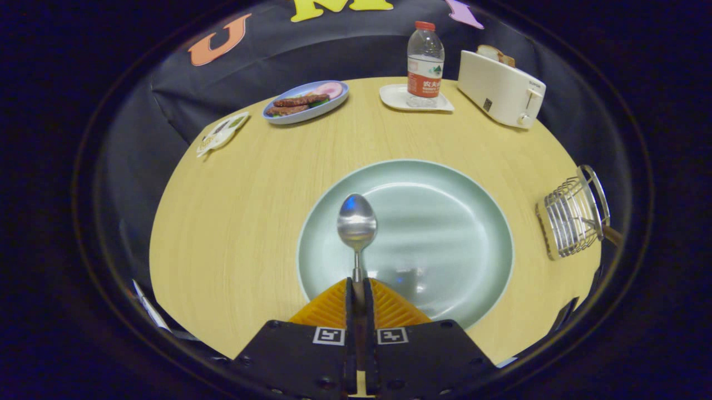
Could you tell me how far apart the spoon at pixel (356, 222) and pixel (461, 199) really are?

Estimated: 119 mm.

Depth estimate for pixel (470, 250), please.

It's roughly 152 mm from the lens.

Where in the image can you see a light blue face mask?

I can't tell, because I don't see any light blue face mask.

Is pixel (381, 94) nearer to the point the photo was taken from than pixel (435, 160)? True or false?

False.

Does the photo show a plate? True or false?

True.

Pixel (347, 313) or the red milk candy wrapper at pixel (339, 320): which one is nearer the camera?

I'd need a view that shows the red milk candy wrapper, and this one doesn't.

